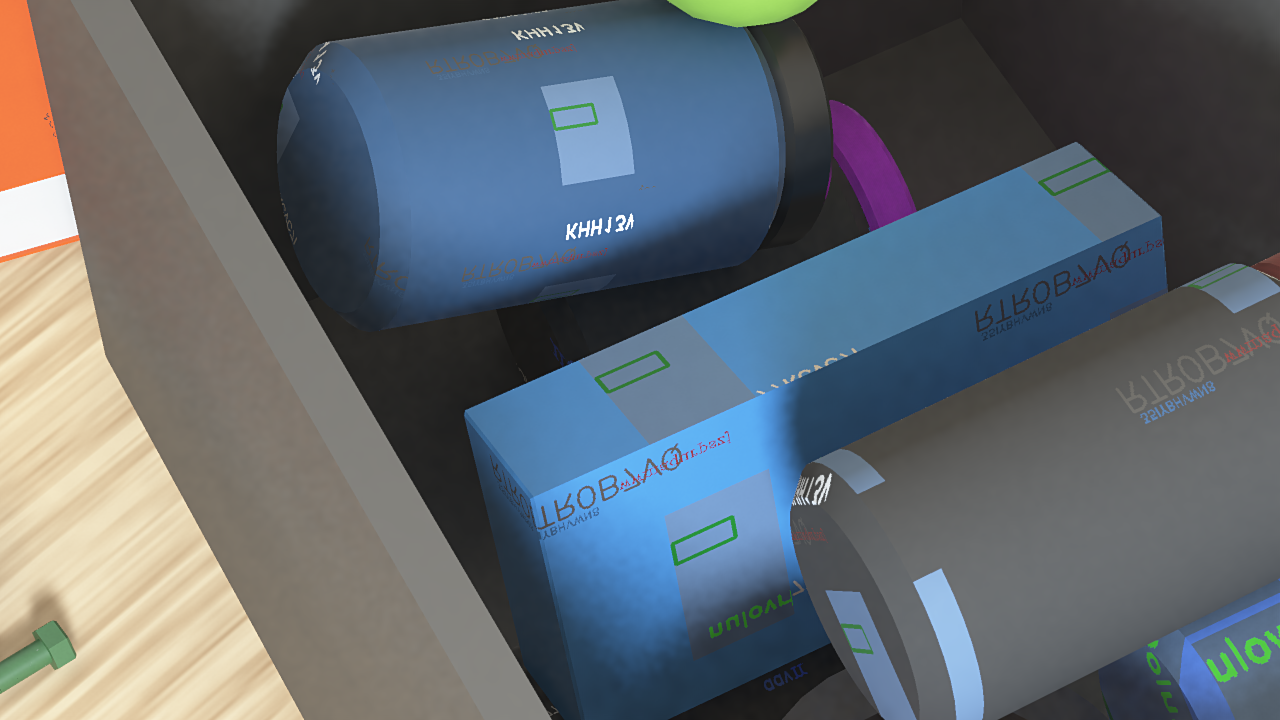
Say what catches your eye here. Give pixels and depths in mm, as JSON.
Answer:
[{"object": "jar", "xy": [546, 157], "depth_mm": 984}]

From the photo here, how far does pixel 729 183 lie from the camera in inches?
39.82

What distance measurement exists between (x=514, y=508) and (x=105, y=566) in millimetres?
208

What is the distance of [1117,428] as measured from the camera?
0.87 metres

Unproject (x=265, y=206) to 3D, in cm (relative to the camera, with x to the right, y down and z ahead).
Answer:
(-10.7, -4.4, 110.0)

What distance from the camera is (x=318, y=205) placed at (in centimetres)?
100.4

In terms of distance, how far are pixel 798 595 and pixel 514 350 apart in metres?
0.18

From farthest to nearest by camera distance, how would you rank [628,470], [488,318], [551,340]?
[488,318], [551,340], [628,470]

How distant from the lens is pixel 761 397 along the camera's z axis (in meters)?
0.93

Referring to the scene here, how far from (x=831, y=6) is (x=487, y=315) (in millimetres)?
141

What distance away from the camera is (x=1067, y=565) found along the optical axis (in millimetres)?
859

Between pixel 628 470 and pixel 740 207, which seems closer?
pixel 628 470

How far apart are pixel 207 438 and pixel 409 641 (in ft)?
0.56

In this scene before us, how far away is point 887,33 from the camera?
3.911 ft

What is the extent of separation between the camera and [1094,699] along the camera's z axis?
107.5 centimetres

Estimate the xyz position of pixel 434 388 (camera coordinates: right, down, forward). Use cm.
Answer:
(-6.1, 0.8, 113.2)

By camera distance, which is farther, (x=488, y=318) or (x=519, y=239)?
(x=488, y=318)

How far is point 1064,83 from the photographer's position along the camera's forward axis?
45.35 inches
